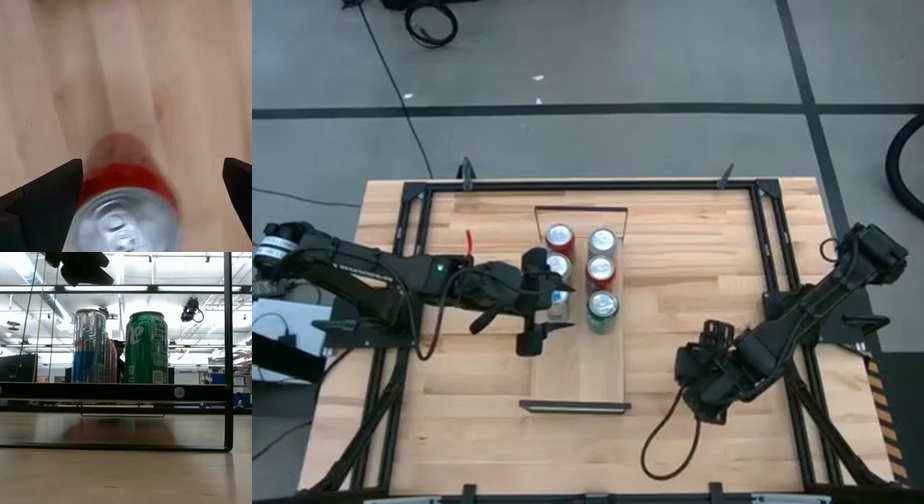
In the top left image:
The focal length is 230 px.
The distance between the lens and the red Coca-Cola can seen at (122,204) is 110 mm.
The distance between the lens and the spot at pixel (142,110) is 225 mm.
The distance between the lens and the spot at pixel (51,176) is 85 mm.
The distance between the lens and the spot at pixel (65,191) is 87 mm.
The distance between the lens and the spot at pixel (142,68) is 220 mm.
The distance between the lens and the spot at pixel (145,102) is 224 mm.
